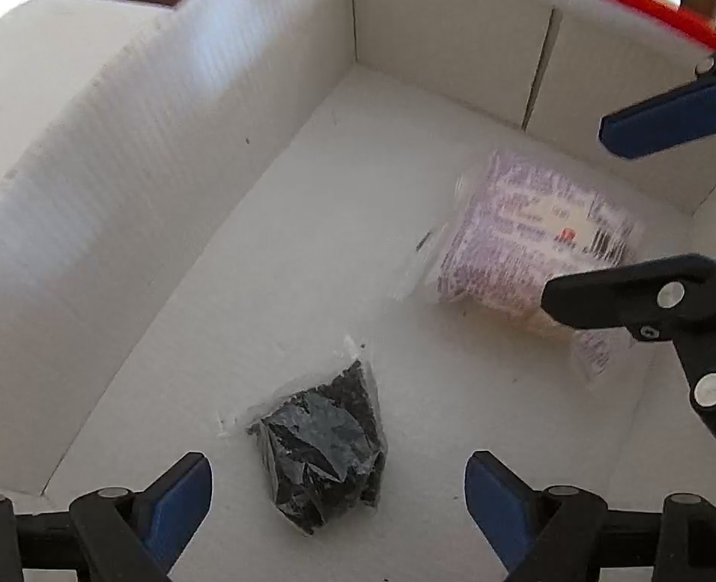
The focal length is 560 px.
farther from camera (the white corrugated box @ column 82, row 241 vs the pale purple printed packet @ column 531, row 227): The pale purple printed packet.
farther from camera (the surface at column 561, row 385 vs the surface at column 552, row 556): The surface at column 561, row 385.
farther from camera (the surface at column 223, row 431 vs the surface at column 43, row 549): The surface at column 223, row 431.
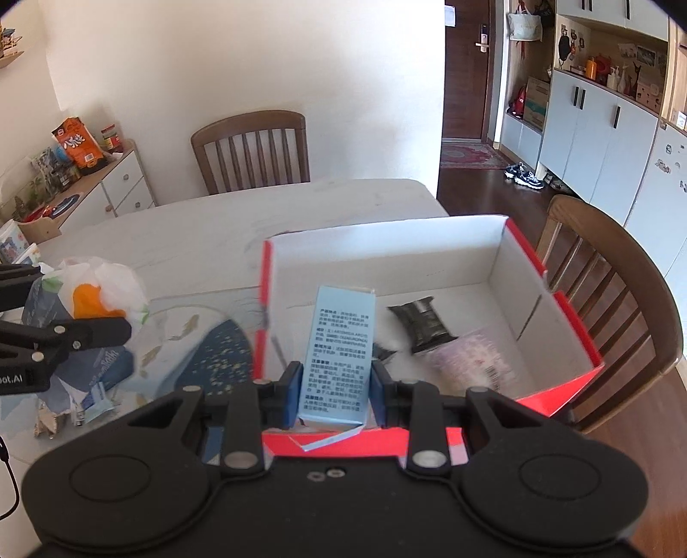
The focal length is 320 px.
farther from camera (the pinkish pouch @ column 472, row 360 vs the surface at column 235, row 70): The surface at column 235, row 70.
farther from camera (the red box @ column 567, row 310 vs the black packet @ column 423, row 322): The black packet.
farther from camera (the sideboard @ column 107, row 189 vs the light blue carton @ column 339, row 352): The sideboard.
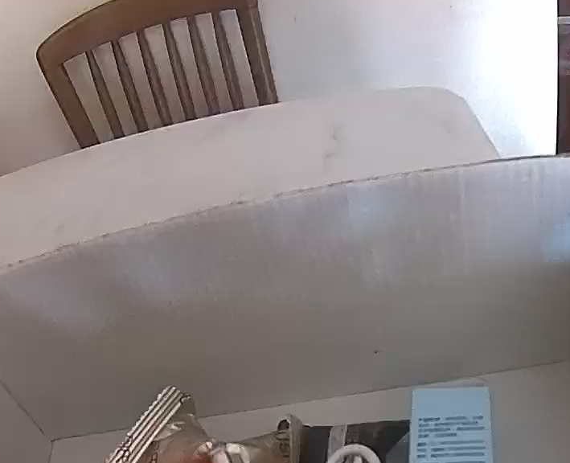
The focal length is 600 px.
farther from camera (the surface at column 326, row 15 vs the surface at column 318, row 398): The surface at column 326, row 15.
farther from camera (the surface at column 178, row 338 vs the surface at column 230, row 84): The surface at column 230, row 84.
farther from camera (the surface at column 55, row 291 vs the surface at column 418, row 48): The surface at column 418, row 48.
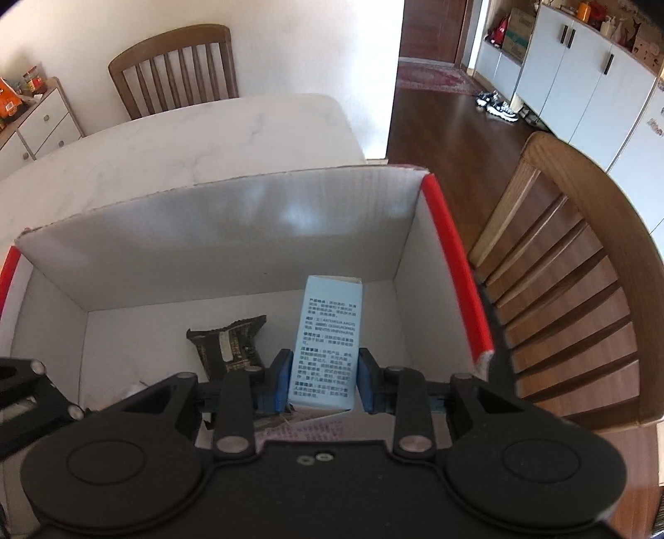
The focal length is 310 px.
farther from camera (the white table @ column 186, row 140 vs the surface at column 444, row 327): The white table @ column 186, row 140.
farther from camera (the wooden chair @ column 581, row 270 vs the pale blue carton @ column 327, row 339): The wooden chair.
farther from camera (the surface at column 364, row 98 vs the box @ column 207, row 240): The surface at column 364, row 98.
